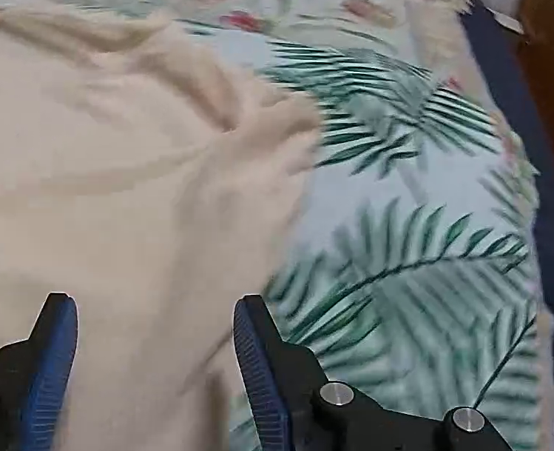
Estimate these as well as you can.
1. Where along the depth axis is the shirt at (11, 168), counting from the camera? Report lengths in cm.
Roughly 18.5 cm
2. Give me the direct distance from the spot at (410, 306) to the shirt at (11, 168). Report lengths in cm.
Roughly 18.8 cm
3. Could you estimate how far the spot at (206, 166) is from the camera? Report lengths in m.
Roughly 0.209 m
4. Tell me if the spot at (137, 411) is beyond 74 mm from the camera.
Yes
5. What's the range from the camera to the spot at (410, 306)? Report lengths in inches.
Roughly 7.5 in
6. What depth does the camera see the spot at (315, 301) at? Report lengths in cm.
Roughly 18.0 cm
